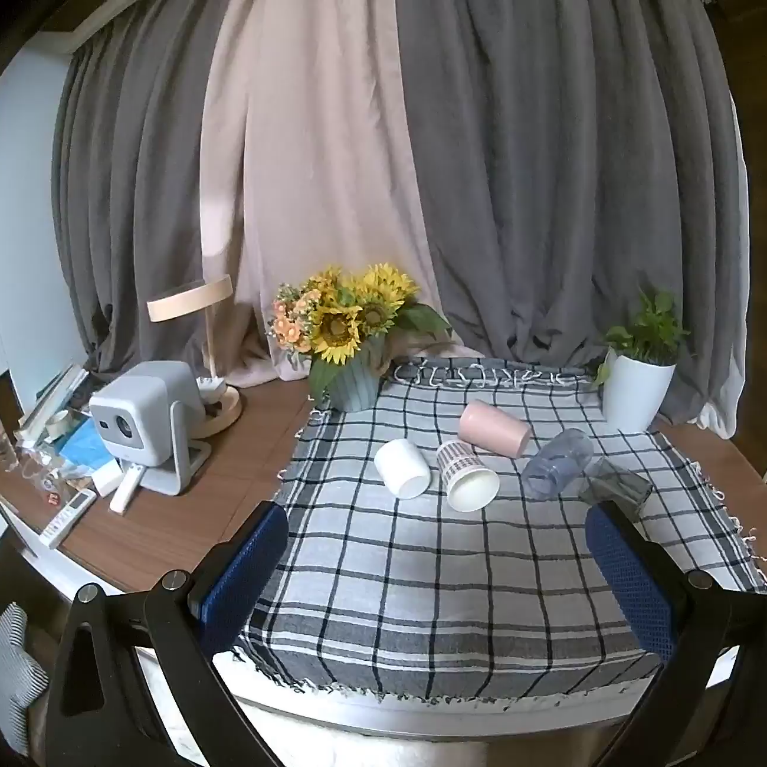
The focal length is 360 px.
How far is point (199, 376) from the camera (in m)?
0.769
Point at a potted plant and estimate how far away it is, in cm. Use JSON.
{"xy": [635, 374], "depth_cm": 58.3}
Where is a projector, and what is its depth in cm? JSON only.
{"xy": [144, 413], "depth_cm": 39.2}
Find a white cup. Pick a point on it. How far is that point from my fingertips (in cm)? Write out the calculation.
Where the fingertips would meet: pixel (435, 495), depth ≈ 13.1 cm
White cup: pixel (399, 462), depth ≈ 48.7 cm
Forward = object depth - fingertip depth = 48.7 - 13.1 = 35.6 cm
Right of the fingertips ≈ -5.0 cm
Down from the fingertips ≈ 4.9 cm
Total distance = sqrt(forward^2 + right^2 + down^2) = sqrt(35.6^2 + (-5.0)^2 + 4.9^2) = 36.3 cm
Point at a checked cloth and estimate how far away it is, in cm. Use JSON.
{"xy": [416, 597], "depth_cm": 36.6}
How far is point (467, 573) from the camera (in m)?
0.397
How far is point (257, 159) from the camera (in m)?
0.549
